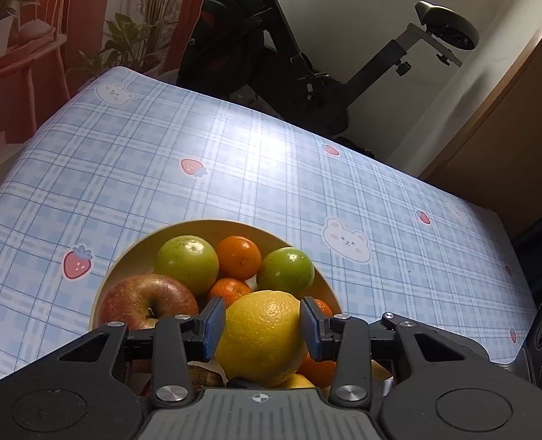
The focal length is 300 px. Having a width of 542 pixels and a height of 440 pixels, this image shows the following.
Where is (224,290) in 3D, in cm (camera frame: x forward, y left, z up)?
(20.3, 3.2, -4.9)

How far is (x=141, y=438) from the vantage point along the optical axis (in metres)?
0.042

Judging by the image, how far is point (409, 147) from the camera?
1.038 meters

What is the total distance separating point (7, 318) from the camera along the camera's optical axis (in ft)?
0.495

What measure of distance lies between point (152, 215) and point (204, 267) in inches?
3.48

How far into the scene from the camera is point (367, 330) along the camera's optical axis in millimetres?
92

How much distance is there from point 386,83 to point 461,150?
0.656 meters

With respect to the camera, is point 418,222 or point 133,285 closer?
point 133,285

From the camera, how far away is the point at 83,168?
0.836ft

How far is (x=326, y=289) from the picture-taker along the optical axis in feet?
0.812

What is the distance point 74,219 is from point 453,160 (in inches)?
28.06

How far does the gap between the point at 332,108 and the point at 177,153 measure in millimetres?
789

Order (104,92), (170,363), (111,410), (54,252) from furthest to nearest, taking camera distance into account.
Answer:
(104,92) > (54,252) > (170,363) > (111,410)

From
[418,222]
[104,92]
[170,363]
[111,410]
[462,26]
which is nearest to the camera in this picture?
[111,410]

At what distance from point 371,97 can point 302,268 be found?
1.154m

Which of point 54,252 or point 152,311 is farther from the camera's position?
point 54,252

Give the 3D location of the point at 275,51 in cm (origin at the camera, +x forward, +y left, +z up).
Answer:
(93.2, -1.8, 58.3)

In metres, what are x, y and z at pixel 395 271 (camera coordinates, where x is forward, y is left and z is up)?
(0.334, -0.147, -0.060)

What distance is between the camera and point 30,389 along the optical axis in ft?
0.147

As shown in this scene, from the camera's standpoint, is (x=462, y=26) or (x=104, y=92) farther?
(x=462, y=26)

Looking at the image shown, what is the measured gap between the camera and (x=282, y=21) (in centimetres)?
84.4

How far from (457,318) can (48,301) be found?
44.5 centimetres

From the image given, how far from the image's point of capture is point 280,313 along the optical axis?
14.6 centimetres
